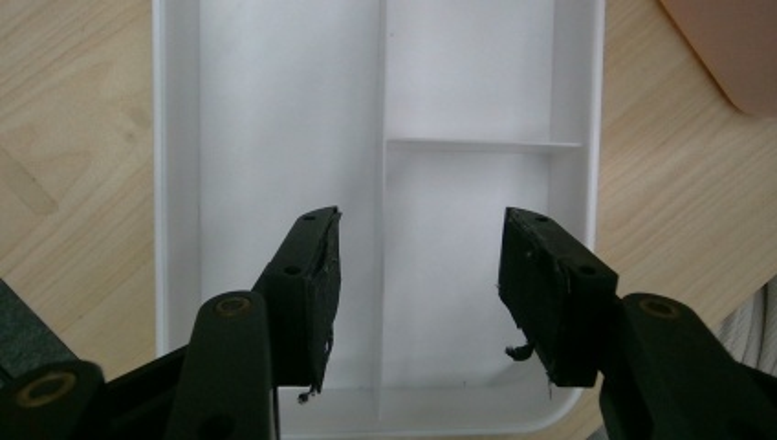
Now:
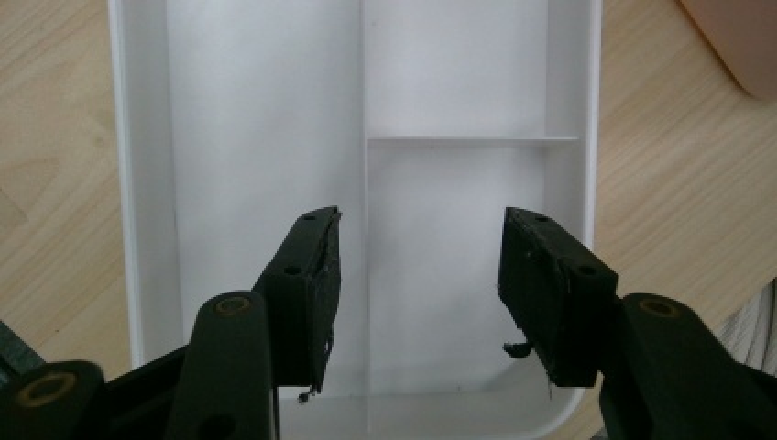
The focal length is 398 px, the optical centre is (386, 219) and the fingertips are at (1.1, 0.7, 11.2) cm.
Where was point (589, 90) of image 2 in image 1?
[592, 100]
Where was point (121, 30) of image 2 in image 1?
[162, 32]
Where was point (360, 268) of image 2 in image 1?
[373, 265]
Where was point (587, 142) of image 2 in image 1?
[589, 148]
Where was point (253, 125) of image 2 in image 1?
[276, 125]
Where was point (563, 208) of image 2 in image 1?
[566, 211]
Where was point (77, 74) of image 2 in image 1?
[113, 73]
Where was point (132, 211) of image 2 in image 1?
[164, 201]
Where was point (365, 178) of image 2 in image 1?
[383, 178]
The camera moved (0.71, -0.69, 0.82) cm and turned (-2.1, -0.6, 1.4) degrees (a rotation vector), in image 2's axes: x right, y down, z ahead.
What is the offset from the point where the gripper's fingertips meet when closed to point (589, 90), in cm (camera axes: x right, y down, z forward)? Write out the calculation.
Same point in image 1: (592, 100)
Lens distortion: small
With the camera's turn undone = (592, 100) rotated by (2.1, 0.6, -1.4) degrees = (597, 78)
Shift in y = 78 - 90 = -12 px
Pixels from centre = 78 - 219 = -141 px
Depth = (focal length * move down - pixels from centre * move ahead) / shift = (398 * (-0.69) - (-141) * 0.82) / (-12) = (-274.62 - (-115.62)) / (-12) = -159 / (-12) = 13.2 cm
Right of the camera = (x - centre x) * depth / focal length = (589 - 386) * 13.2 / 398 = 6.7 cm
Down from the camera = (y - centre y) * depth / focal length = (90 - 219) * 13.2 / 398 = -4.3 cm
From the fingertips = (right, down, depth) - fingertips = (6.7, -4.3, 13.2) - (1.1, 0.7, 11.2) = (5.6, -5.0, 2.0) cm
Is that point where the fingertips would close? no
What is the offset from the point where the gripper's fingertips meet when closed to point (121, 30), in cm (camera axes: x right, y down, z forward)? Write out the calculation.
Same point in image 1: (162, 32)
Lens distortion: small
With the camera's turn undone = (162, 32) rotated by (2.1, 0.6, -1.4) degrees = (159, 21)
Shift in x = 159 - 121 = 38 px
Pixels from centre = 159 - 386 = -227 px
Depth = (focal length * move right - pixels from centre * move ahead) / shift = (398 * 0.71 - (-227) * 0.82) / 38 = (282.58 - (-186.14)) / 38 = 468.72 / 38 = 12.3 cm
Right of the camera = (x - centre x) * depth / focal length = (121 - 386) * 12.3 / 398 = -8.2 cm
Down from the camera = (y - centre y) * depth / focal length = (30 - 219) * 12.3 / 398 = -5.8 cm
From the fingertips = (right, down, depth) - fingertips = (-8.2, -5.8, 12.3) - (1.1, 0.7, 11.2) = (-9.3, -6.5, 1.1) cm
Is that point where the fingertips would close? no
